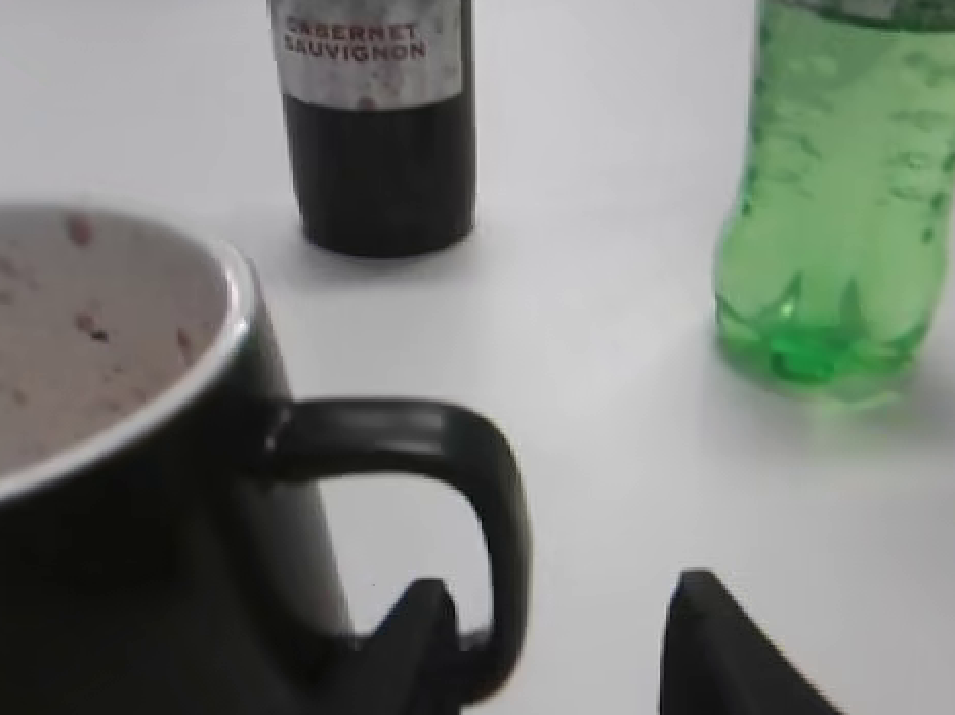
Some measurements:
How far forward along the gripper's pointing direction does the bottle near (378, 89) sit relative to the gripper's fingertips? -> around 20.7 cm
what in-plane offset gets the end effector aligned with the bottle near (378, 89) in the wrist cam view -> left by 5.0 cm, up by 4.8 cm
